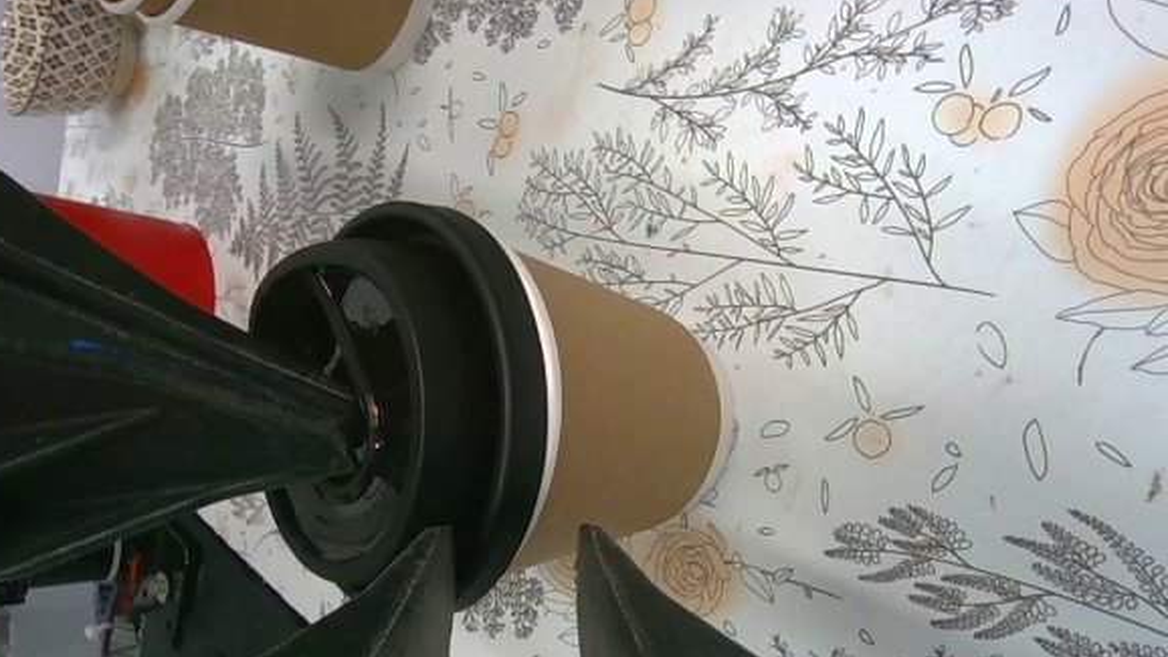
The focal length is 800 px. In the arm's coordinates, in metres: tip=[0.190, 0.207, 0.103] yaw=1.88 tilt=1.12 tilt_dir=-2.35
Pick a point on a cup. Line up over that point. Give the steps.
Cup: pixel (536, 405)
Spot straight below the gripper: (514, 545)
Gap right in the image ≈ 0.006 m
Gap up in the image ≈ 0.025 m
Image right, in the arm's axes = (cos(yaw), sin(yaw)) = (cos(1.88), sin(1.88)) = (-0.304, 0.953)
Image up, in the arm's axes = (-sin(yaw), cos(yaw)) = (-0.953, -0.304)
Move = gap right · image right + gap up · image up = 0.006 · (-0.304, 0.953) + 0.025 · (-0.953, -0.304) = (-0.026, -0.002) m
Target = tip + move = (0.190, 0.207) + (-0.026, -0.002) = (0.164, 0.205) m
Distance to move = √((-0.026)² + (-0.002)²) = 0.026 m
Lined up already (within 0.02 m)? 0.026 ≥ 0.02, so no
